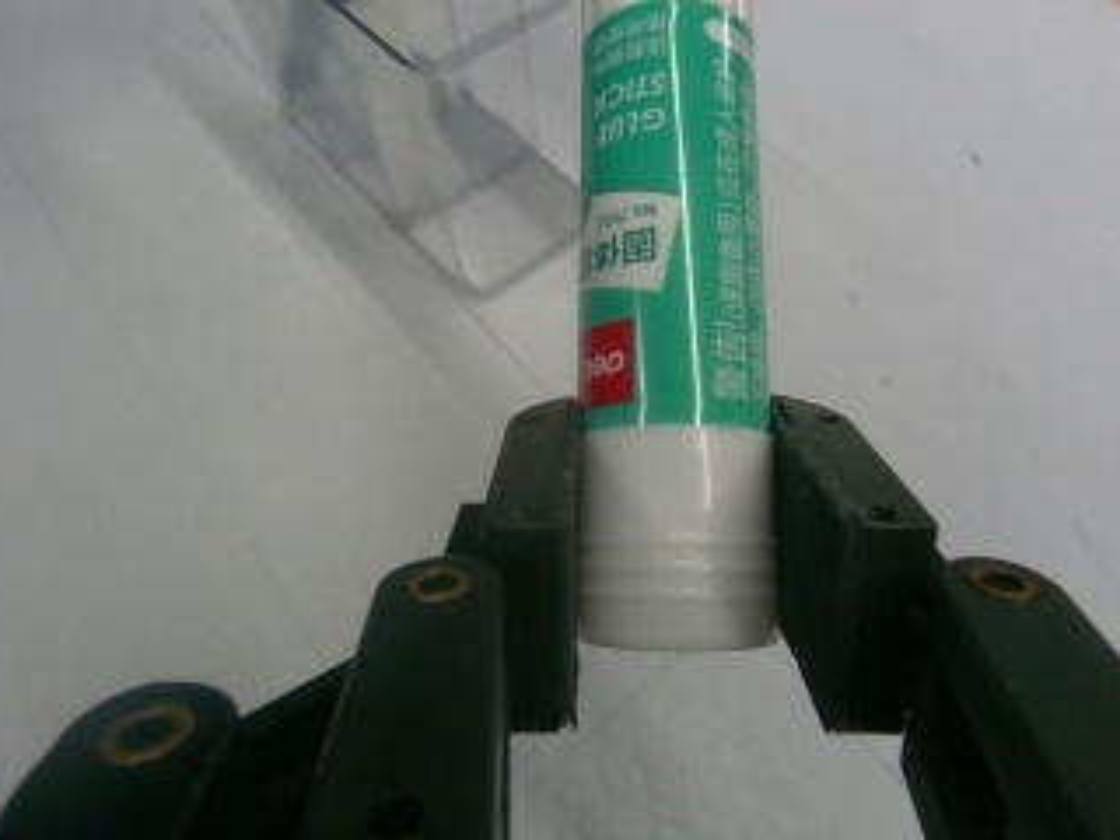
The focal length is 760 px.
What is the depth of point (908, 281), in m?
0.25
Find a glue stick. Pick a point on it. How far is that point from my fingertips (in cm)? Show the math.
Where the fingertips would meet: pixel (664, 463), depth: about 11.2 cm
Glue stick: pixel (673, 379), depth: about 9.2 cm
Forward = object depth - fingertip depth = 9.2 - 11.2 = -2.0 cm
Right of the fingertips: about 0.0 cm
Down from the fingertips: about -1.1 cm
Distance = sqrt(forward^2 + right^2 + down^2) = sqrt((-2.0)^2 + 0.0^2 + (-1.1)^2) = 2.3 cm
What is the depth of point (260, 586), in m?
0.20
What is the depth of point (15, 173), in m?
0.28
